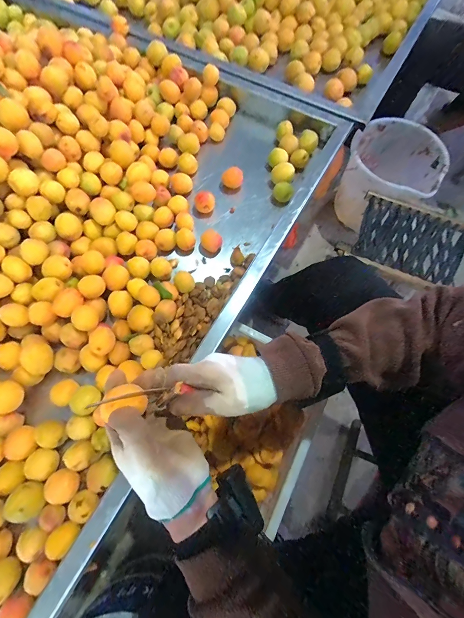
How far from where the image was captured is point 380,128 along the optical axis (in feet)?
2.746

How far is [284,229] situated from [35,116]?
1.484 feet

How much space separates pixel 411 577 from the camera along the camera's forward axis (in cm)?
22.8

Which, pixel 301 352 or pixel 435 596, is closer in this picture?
pixel 435 596

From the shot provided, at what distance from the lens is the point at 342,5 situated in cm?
72.4

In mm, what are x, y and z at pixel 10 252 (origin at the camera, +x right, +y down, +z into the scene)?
(-352, -90, 457)

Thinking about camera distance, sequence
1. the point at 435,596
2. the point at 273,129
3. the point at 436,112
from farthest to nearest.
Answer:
the point at 436,112
the point at 273,129
the point at 435,596

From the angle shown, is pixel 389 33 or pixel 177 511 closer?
pixel 177 511

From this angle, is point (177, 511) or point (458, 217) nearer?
point (177, 511)

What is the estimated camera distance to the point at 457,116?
1126mm

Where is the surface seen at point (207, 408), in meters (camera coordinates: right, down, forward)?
(-0.025, 0.101, 0.294)

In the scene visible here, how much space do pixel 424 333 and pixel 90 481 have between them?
45.4 cm

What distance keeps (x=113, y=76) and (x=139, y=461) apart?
681 mm

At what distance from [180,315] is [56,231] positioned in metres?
0.254

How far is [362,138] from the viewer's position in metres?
0.870

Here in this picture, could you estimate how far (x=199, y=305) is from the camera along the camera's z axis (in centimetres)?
48.7

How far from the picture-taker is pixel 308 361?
12.75 inches

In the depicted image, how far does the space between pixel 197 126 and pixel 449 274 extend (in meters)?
0.649

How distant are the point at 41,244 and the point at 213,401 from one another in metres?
0.382

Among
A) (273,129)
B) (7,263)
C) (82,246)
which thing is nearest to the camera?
(7,263)

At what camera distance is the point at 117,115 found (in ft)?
1.831

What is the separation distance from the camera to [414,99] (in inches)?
42.55

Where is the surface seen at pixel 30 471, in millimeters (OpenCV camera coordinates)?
(-264, 213, 377)
